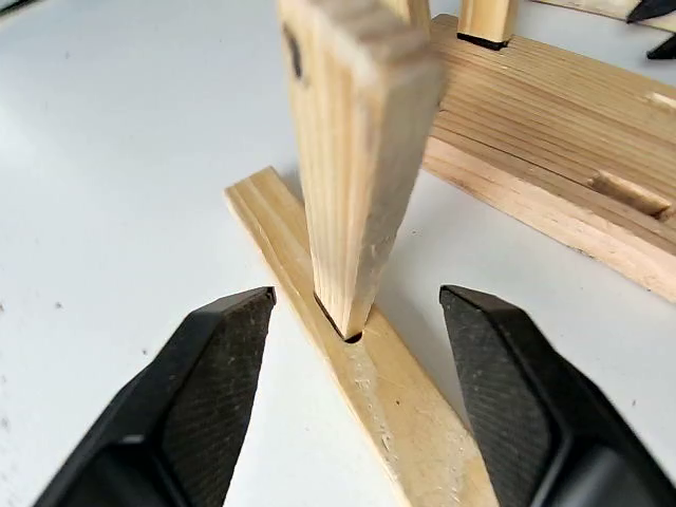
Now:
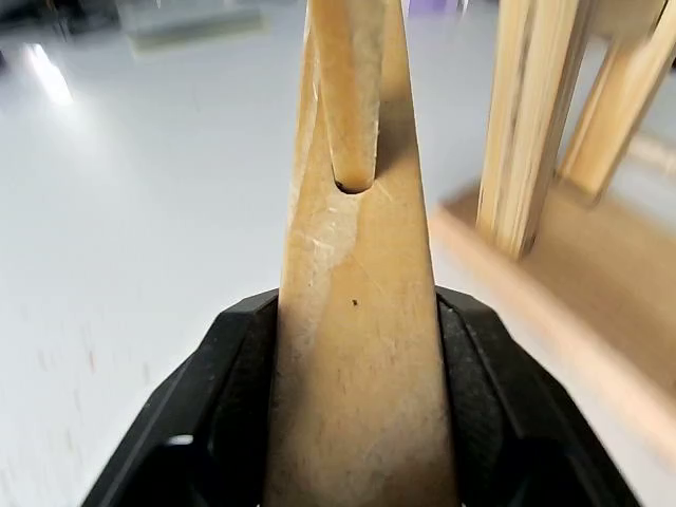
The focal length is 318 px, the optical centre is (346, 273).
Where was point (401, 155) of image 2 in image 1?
moved
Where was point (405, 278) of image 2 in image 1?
moved
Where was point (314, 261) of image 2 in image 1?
moved
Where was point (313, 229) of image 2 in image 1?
moved
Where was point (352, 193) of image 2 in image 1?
moved
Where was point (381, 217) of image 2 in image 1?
moved
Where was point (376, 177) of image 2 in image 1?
moved
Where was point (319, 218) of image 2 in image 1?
moved
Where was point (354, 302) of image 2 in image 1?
moved
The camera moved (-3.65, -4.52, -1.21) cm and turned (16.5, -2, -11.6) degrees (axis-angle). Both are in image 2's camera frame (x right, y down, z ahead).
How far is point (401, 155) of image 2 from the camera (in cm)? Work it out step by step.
Same point in image 1: it moved, so can't triangulate
Depth by eye ≈ 9.4 cm
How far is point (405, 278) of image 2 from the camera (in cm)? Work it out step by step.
Same point in image 1: it moved, so can't triangulate
Depth by eye ≈ 8.1 cm
